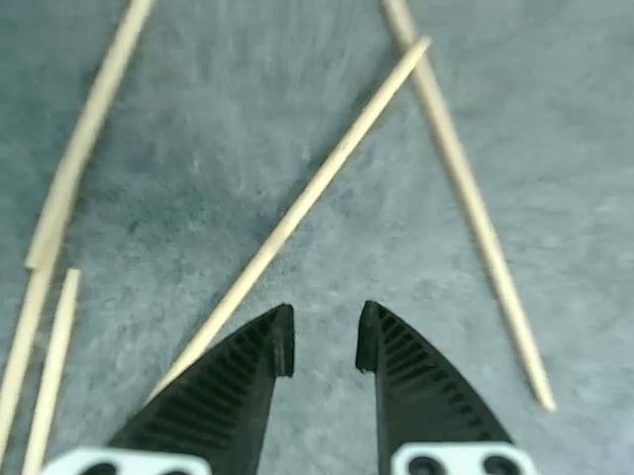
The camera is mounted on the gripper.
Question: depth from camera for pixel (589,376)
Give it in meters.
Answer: 0.188 meters.

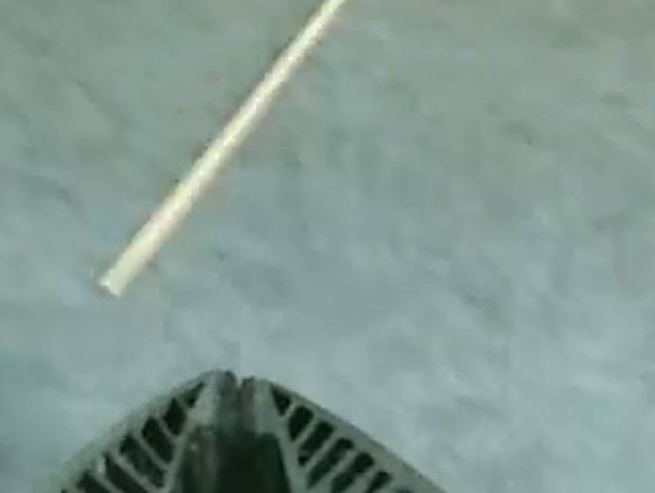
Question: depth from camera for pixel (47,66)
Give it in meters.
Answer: 0.331 meters.

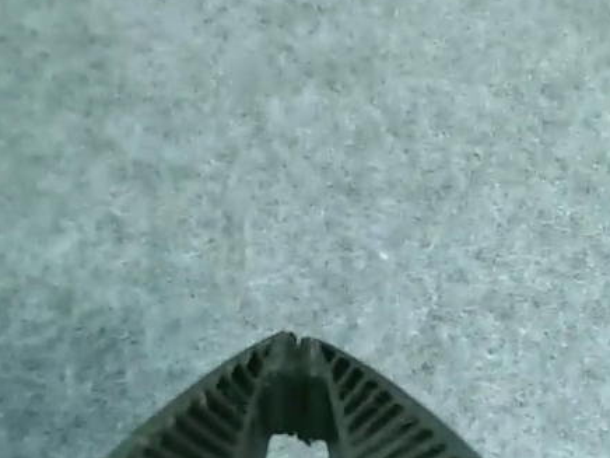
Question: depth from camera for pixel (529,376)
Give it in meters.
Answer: 0.175 meters.

